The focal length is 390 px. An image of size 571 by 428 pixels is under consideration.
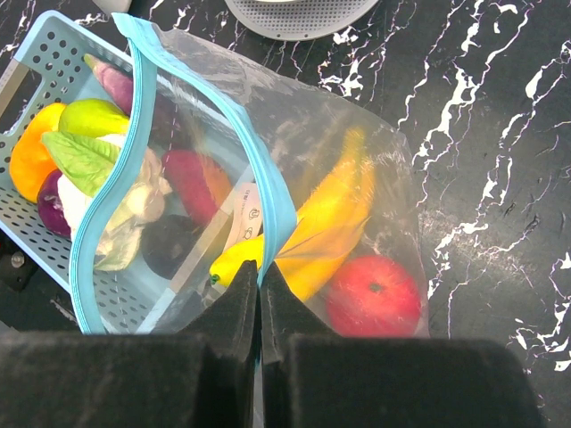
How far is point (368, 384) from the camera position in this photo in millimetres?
32

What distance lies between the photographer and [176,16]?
446 millimetres

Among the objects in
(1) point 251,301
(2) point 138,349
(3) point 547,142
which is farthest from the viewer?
(3) point 547,142

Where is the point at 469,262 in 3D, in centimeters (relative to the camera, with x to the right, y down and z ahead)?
(16.2, 4.3, 34.8)

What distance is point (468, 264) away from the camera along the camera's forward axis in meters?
0.348

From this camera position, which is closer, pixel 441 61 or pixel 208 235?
pixel 208 235

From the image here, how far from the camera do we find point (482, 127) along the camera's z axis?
359 mm

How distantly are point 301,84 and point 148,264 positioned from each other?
23.6cm

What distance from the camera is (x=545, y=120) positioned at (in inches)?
13.74

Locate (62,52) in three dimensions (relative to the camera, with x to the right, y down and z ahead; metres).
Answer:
(-0.248, -0.180, 0.414)

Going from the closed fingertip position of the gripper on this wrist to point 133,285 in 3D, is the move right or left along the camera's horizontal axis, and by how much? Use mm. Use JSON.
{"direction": "left", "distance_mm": 141}

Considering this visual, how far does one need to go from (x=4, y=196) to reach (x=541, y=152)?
540mm

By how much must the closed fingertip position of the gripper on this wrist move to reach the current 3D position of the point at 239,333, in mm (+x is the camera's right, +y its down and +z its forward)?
(1, 4, -69)

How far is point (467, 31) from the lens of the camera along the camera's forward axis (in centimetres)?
37.3

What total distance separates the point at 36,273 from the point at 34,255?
121mm

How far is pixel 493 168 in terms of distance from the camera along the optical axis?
13.90 inches

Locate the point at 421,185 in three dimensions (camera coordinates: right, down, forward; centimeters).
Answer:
(12.5, -2.6, 36.4)

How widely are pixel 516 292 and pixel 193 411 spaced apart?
37.0 cm

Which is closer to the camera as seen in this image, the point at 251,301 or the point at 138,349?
the point at 138,349

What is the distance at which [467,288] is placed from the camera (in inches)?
13.60

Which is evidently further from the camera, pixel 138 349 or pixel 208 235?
pixel 208 235

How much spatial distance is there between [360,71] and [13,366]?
0.403 metres

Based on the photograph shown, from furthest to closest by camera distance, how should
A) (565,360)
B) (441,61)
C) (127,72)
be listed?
1. (127,72)
2. (441,61)
3. (565,360)

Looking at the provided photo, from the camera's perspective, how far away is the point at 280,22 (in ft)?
1.334

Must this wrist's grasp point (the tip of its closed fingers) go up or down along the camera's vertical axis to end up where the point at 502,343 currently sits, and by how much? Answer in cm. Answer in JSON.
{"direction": "down", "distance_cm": 8.9}

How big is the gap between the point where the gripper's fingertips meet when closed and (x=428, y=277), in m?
0.249

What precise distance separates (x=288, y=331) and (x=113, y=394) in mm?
55
